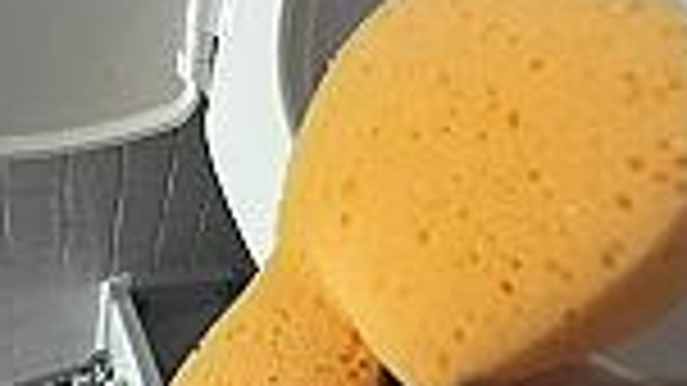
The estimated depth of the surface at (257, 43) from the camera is 26.7cm.
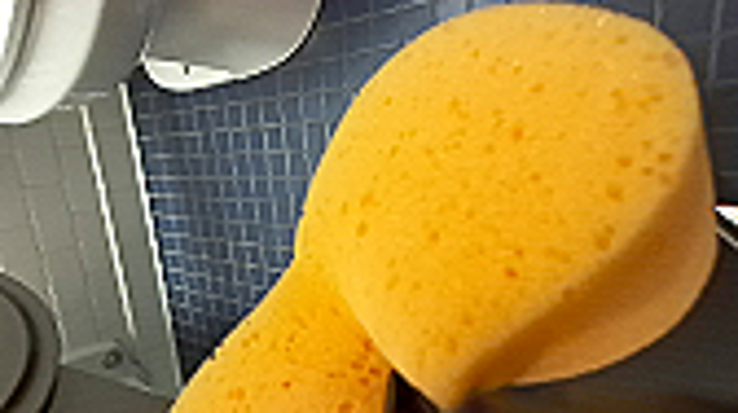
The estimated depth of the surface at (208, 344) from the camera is 107.2cm.
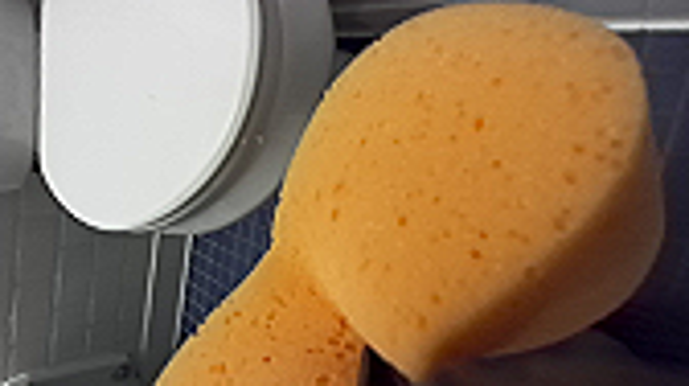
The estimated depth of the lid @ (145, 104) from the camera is 33.5cm.
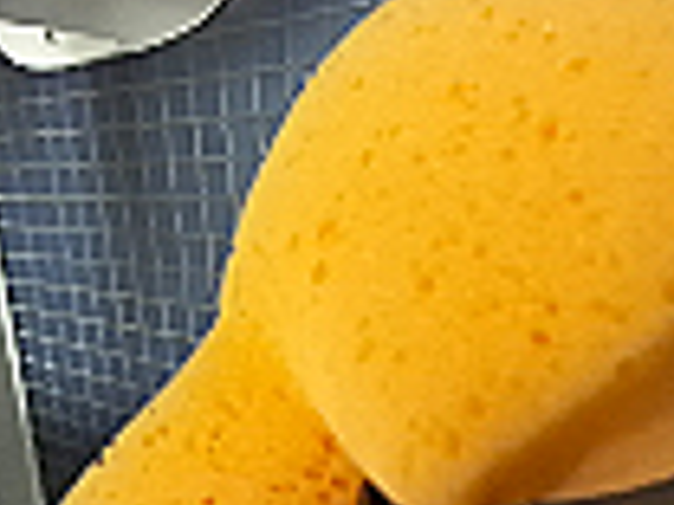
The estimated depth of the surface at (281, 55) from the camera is 65.3cm.
